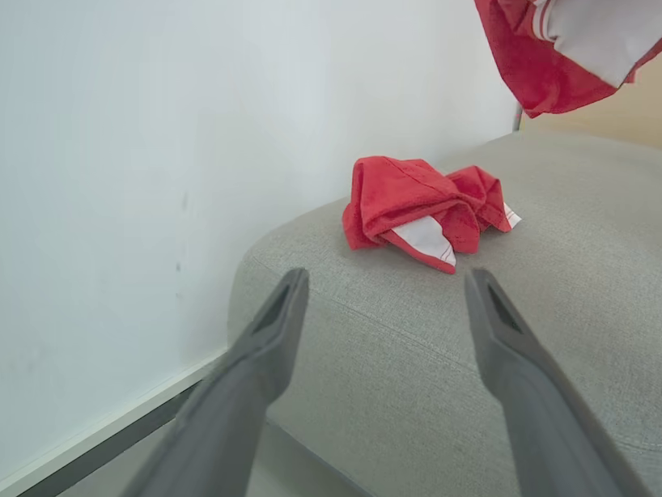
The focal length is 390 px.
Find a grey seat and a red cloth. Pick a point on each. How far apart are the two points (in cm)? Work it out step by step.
Grey seat: at (604, 263), depth ~ 44.1 cm
Red cloth: at (405, 196), depth ~ 41.1 cm
Gap in the image plane ~ 23.8 cm
Depth gap = 44.1 - 41.1 = 3.0 cm
Total distance = sqrt(gap in the image plane**2 + depth gap**2) = sqrt(23.8**2 + 3.0**2) = 24.0 cm
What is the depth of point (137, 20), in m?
0.42
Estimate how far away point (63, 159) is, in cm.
40.9
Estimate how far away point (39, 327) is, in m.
0.44
